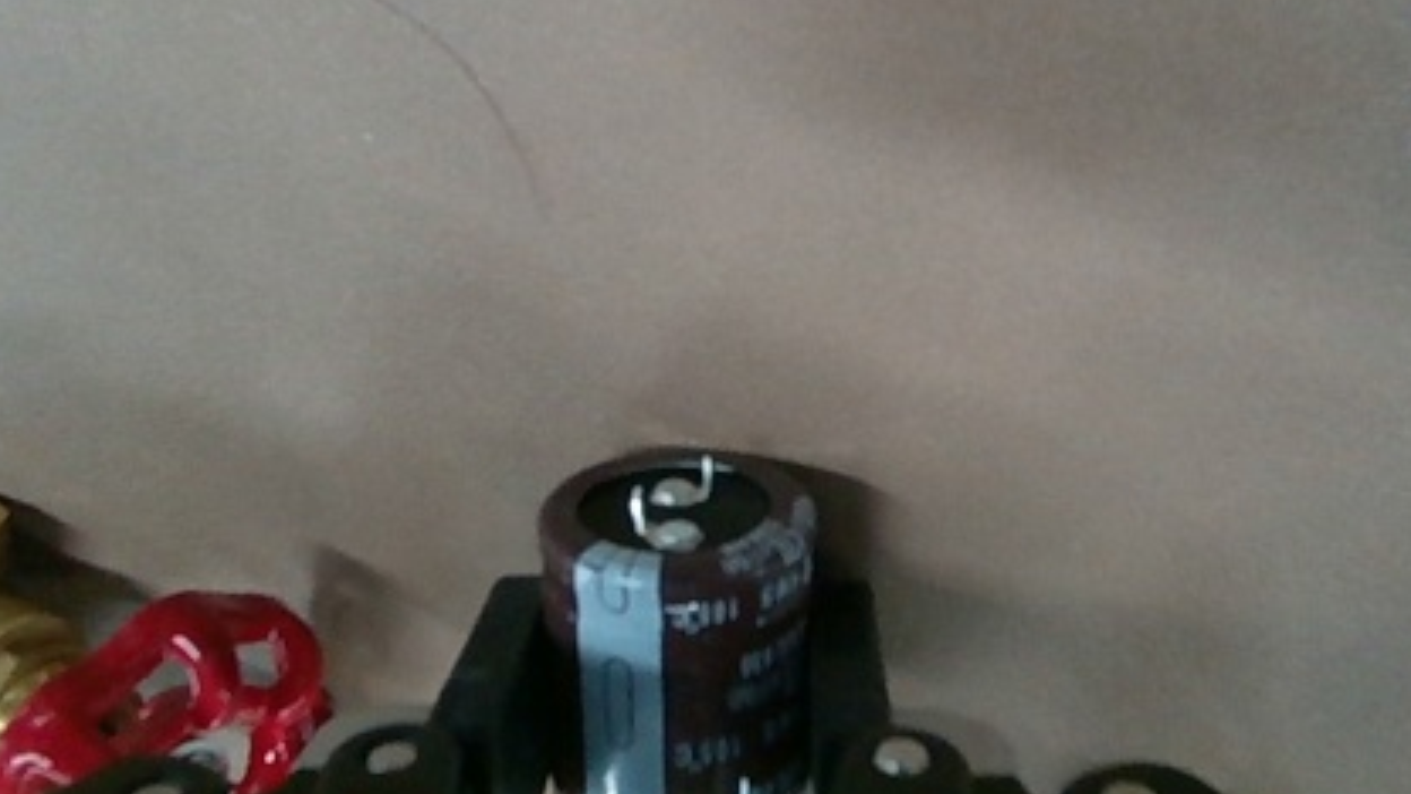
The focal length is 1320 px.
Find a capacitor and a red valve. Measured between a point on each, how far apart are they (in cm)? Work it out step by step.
Capacitor: at (676, 547), depth ≈ 13.4 cm
Red valve: at (89, 717), depth ≈ 14.3 cm
Offset across the image ≈ 6.9 cm
Depth offset = 14.3 - 13.4 = 0.9 cm
Straight-line distance = sqrt(offset across the image^2 + depth offset^2) = sqrt(6.9^2 + 0.9^2) = 7.0 cm
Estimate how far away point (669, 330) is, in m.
0.153
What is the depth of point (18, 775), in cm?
13.9
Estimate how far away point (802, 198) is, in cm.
14.5
